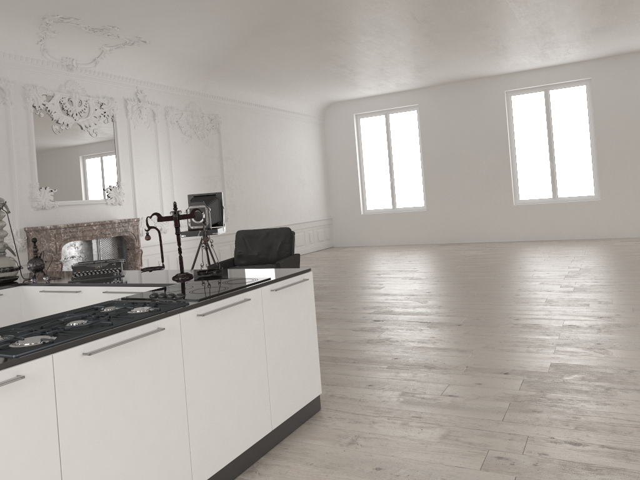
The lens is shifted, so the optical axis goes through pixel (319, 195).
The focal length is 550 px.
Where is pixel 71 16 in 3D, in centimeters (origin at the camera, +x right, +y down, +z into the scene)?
(-309, -223, 688)

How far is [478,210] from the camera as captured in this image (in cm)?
1300

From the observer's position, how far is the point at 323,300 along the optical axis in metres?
7.11

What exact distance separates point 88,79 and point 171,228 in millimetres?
2767

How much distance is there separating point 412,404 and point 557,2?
21.5 feet

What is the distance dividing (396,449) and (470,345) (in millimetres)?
1961

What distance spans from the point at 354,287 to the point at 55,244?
4015 millimetres

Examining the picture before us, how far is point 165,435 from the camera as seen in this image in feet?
7.44

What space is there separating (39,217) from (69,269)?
0.88 m

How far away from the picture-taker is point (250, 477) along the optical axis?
8.74 feet

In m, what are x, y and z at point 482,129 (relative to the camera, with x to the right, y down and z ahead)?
(3.79, -1.54, 12.91)

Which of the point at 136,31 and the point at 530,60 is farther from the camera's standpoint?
the point at 530,60

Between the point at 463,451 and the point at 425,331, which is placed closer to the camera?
the point at 463,451

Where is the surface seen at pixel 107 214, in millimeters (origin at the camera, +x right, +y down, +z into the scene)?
(-3177, 273, 8249)

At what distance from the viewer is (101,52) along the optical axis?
26.7 feet

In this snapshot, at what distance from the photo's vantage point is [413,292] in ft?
23.6

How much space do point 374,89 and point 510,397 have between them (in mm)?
10515

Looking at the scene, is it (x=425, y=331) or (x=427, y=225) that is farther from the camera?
(x=427, y=225)

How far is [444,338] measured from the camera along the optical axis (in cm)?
488

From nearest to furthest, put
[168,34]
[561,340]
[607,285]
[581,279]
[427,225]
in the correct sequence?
[561,340]
[607,285]
[581,279]
[168,34]
[427,225]

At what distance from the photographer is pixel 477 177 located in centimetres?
1298

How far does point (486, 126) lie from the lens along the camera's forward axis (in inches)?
506

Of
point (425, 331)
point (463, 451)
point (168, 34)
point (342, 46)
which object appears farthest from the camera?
point (342, 46)
